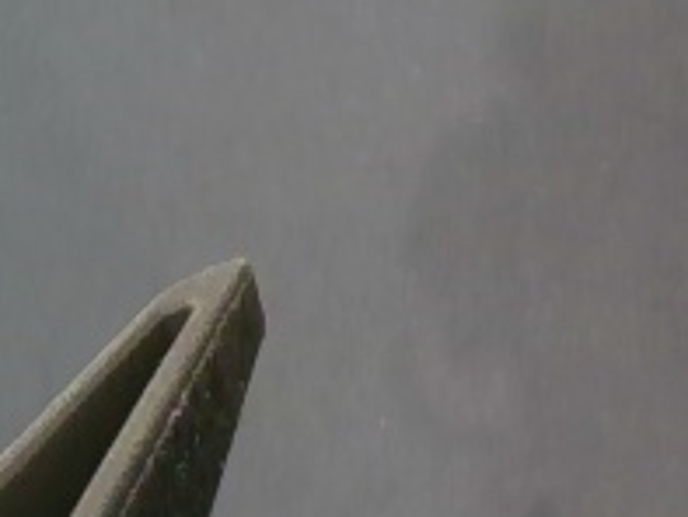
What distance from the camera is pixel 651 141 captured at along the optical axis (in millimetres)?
338

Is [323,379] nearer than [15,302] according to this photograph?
Yes

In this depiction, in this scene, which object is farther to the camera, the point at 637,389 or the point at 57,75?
the point at 57,75

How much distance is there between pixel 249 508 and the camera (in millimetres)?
354

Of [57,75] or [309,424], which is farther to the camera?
[57,75]

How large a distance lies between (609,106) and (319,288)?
10.6cm

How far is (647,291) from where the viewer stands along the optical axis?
32.9 cm

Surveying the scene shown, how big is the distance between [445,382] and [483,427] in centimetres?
1.8

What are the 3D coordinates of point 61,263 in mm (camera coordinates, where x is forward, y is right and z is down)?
(391, -87, 3)

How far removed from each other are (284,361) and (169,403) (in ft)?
0.85

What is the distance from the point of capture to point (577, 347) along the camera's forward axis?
0.33 m

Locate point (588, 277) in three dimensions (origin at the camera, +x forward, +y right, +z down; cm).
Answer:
(33.6, 7.4, 0.6)

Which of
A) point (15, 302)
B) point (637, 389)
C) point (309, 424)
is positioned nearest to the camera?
point (637, 389)

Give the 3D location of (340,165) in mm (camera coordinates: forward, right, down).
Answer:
(368, 1, -29)

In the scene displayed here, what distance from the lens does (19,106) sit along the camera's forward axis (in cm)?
40.8

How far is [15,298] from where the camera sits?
1.289ft

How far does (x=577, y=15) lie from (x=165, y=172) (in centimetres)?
14.1

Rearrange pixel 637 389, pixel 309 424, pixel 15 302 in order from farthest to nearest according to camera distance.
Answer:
pixel 15 302
pixel 309 424
pixel 637 389

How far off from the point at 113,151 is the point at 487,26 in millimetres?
128

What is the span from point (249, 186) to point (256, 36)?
0.05m

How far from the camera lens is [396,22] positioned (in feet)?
1.22

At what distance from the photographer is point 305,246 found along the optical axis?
1.201 feet

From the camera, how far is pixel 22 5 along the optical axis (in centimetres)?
41.5
